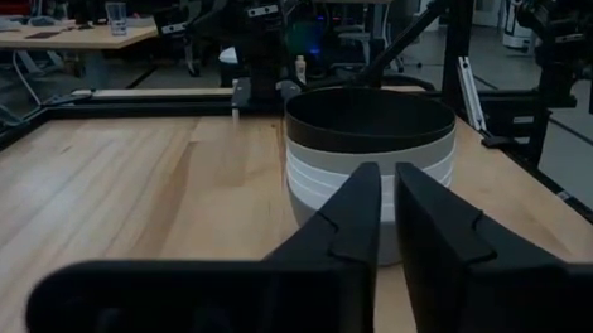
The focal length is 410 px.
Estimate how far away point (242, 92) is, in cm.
74.7
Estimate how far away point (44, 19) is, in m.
2.228
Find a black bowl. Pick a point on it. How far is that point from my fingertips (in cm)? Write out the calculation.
Where the fingertips would meet: at (393, 186), depth ~ 11.0 cm
Black bowl: at (346, 119), depth ~ 43.9 cm
Forward = object depth - fingertip depth = 43.9 - 11.0 = 32.9 cm
Right of the fingertips ~ -2.0 cm
Down from the fingertips ~ -1.5 cm
Total distance = sqrt(forward**2 + right**2 + down**2) = sqrt(32.9**2 + (-2.0)**2 + (-1.5)**2) = 33.0 cm
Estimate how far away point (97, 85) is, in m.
2.039
